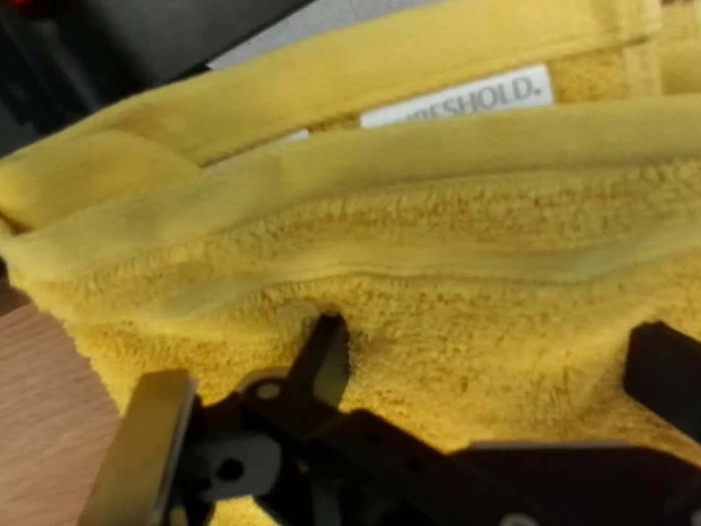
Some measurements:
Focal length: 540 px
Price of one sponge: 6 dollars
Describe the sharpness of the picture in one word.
Blurry
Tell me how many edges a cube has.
A cube has 12 edges.
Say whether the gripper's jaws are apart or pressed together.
The gripper's jaws are apart.
What's the camera depth reading for pixel x=177, y=480? Give it in cm. Tell me briefly.
8.8 cm, roughly.
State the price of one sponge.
One sponge costs 6 dollars.
Range to pixel x=613, y=476? Give it in cm. Tell me briefly.
It's 8.5 cm away.
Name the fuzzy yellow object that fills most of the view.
It is a yellow terry cloth towel.
What distance separates the cloth at x=439, y=234 from the camera? Give it in cm. Tell me briefly.
That's 13.9 cm.
